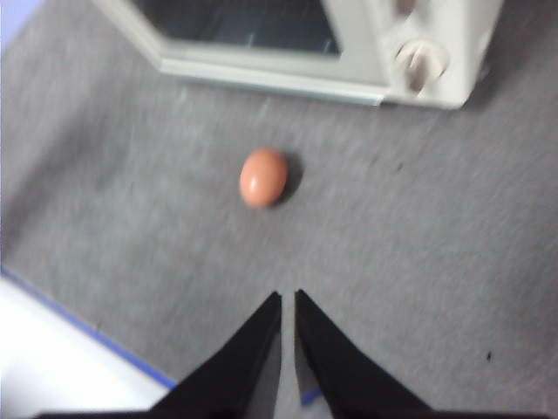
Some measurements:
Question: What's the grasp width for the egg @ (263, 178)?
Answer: approx. 4.4 cm

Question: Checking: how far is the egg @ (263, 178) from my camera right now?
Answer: approx. 35.9 cm

